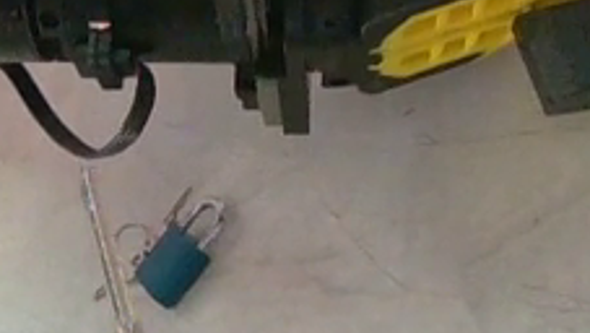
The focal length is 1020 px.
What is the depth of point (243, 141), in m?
0.399
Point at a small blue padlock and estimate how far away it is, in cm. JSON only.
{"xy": [172, 264], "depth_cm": 36.9}
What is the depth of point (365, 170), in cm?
33.8
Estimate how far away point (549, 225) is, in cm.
27.3
